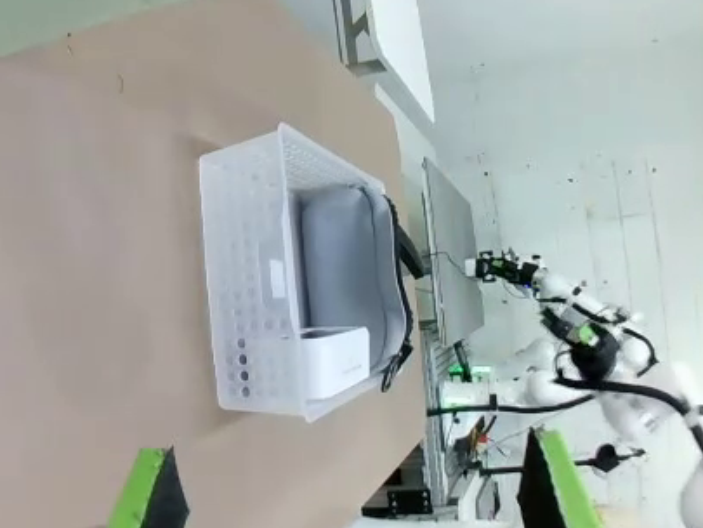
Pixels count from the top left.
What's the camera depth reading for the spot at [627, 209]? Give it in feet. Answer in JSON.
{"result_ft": 10.5}
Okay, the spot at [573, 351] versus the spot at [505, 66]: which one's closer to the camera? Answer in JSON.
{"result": "spot at [573, 351]"}
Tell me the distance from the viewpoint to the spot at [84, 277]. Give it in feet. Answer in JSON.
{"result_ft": 1.1}
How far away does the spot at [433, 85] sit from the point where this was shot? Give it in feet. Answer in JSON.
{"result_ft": 11.8}
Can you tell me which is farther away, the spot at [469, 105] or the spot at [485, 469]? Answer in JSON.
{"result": "spot at [469, 105]"}
